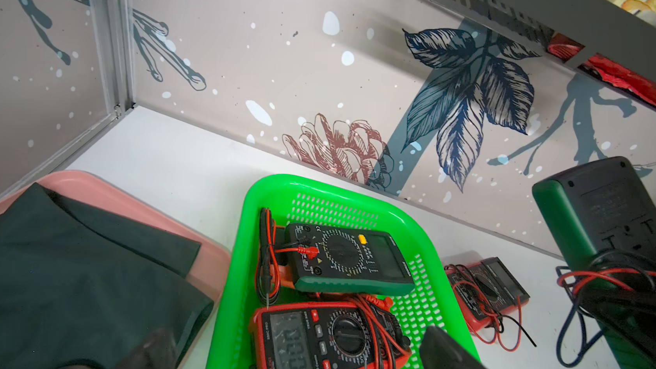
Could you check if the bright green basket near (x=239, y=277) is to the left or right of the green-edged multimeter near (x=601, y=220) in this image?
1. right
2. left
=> 2
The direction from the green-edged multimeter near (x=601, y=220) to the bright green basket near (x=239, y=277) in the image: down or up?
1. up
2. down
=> 2
